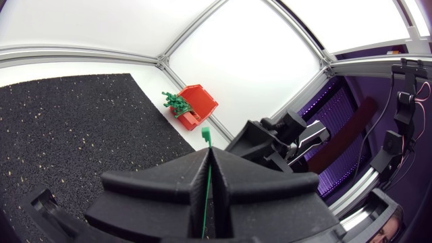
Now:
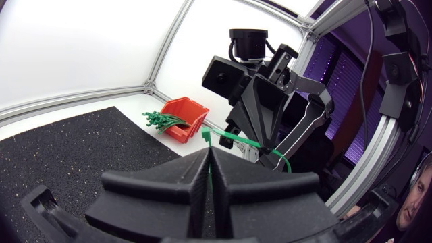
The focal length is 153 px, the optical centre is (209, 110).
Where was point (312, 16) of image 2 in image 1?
[336, 56]
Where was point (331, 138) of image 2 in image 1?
[307, 159]
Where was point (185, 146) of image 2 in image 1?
[192, 134]
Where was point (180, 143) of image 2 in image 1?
[187, 130]
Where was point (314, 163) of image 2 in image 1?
hidden
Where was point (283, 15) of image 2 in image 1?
[311, 43]
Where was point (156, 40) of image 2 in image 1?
[186, 19]
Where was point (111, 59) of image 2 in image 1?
[140, 23]
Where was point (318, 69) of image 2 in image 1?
[316, 97]
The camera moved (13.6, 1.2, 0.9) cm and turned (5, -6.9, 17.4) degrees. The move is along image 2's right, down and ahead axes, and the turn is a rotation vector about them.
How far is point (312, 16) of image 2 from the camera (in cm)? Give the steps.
In image 1: (336, 56)
Lens distortion: too large to triangulate
Depth ≈ 53.2 cm
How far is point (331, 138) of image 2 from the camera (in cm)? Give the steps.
In image 1: (307, 159)
Lens distortion: too large to triangulate
Depth ≈ 205.3 cm
